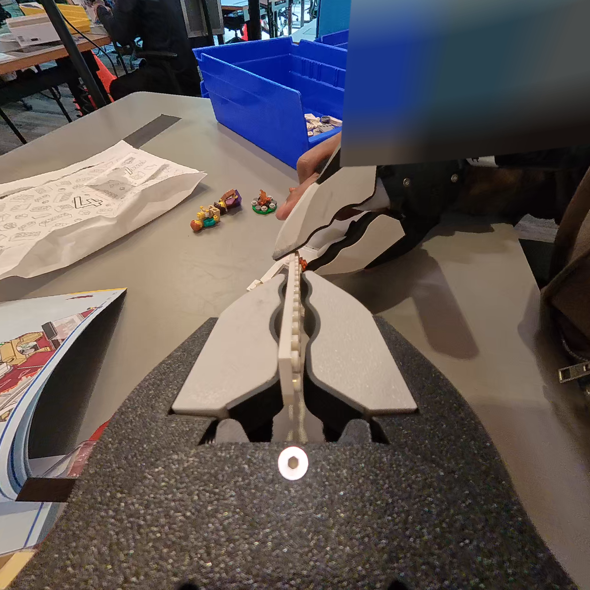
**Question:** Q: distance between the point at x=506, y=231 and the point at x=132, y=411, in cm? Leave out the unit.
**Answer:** 39.3

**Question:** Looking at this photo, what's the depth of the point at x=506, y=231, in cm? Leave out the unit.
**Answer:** 29.9

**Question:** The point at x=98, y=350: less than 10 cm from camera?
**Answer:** no

